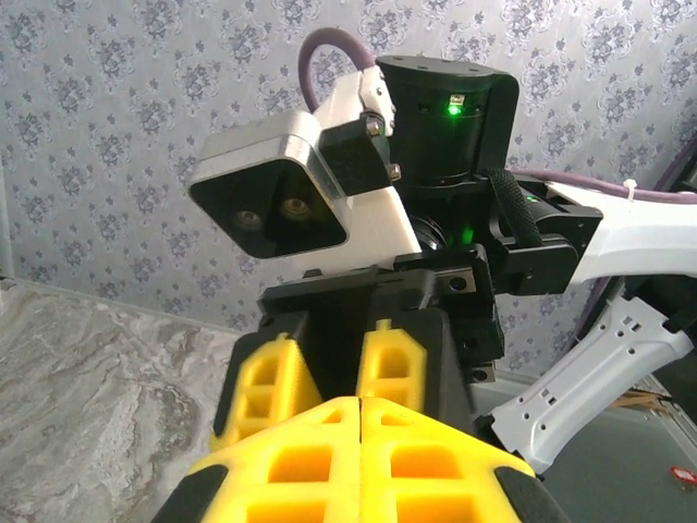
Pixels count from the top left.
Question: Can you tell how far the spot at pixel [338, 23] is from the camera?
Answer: In this image, the depth of the spot at pixel [338, 23] is roughly 55.6 cm.

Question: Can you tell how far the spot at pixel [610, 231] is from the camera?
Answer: In this image, the depth of the spot at pixel [610, 231] is roughly 27.4 cm.

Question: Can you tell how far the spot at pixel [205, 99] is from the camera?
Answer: In this image, the depth of the spot at pixel [205, 99] is roughly 60.3 cm.

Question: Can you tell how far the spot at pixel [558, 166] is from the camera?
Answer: In this image, the depth of the spot at pixel [558, 166] is roughly 63.6 cm.

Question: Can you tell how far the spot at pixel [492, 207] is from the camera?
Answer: In this image, the depth of the spot at pixel [492, 207] is roughly 23.1 cm.

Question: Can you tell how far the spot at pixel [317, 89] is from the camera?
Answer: In this image, the depth of the spot at pixel [317, 89] is roughly 59.4 cm.

